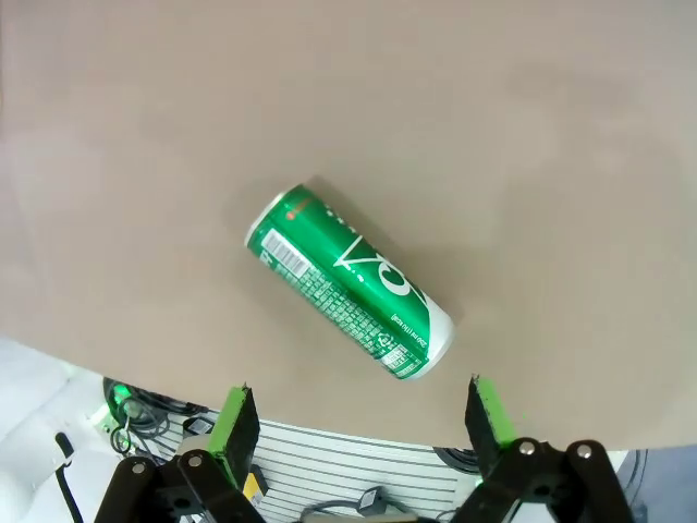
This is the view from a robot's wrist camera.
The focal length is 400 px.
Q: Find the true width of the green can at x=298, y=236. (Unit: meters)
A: 0.049
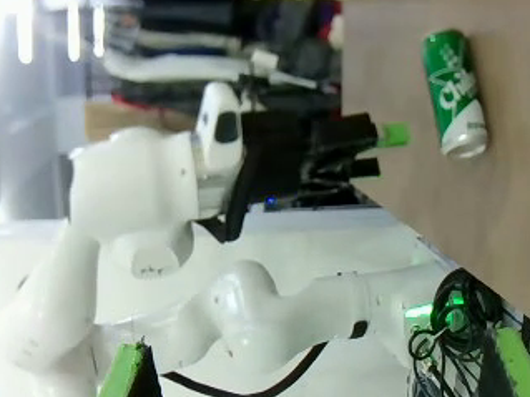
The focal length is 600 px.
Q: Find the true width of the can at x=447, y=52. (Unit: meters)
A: 0.050
